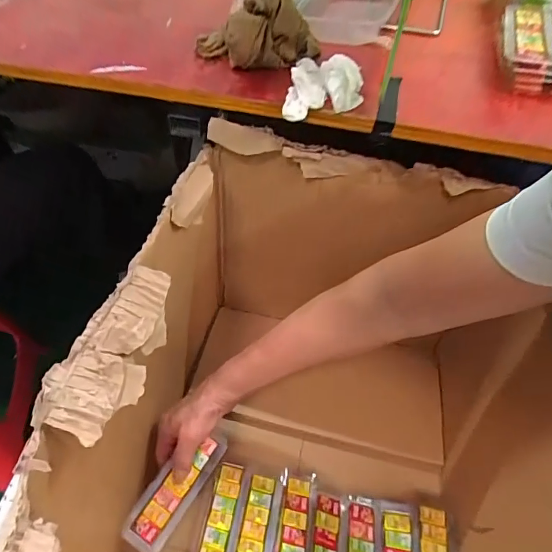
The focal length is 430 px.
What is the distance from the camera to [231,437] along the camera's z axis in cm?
57.1

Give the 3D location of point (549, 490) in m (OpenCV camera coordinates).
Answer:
(0.214, 0.170, 0.361)

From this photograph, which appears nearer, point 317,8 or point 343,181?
point 343,181

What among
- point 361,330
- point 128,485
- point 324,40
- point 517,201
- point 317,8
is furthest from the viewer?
point 317,8

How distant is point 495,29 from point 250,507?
63.3cm

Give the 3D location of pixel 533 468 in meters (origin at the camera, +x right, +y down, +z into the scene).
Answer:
(0.214, 0.163, 0.382)

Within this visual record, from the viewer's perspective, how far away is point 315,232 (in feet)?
1.76

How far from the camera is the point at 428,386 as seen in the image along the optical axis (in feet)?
1.89

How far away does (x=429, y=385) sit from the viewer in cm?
57.5

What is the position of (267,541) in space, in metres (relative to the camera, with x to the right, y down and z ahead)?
(-0.011, 0.290, 0.463)

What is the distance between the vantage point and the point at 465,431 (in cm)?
52.1

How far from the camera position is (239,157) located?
45.9cm

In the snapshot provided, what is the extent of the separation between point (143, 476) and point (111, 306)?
0.23 metres

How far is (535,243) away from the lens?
29.3 cm

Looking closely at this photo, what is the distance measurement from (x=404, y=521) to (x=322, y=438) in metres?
0.13

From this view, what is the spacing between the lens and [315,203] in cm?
49.9

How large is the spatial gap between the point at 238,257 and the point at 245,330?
0.16 m

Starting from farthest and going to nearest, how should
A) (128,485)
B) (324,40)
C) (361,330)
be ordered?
1. (324,40)
2. (128,485)
3. (361,330)

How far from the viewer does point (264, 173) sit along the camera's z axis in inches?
18.63

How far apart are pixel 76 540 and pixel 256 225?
0.40 meters

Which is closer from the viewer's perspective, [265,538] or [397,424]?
[265,538]

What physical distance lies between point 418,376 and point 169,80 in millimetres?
467

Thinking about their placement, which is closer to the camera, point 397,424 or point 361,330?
point 361,330
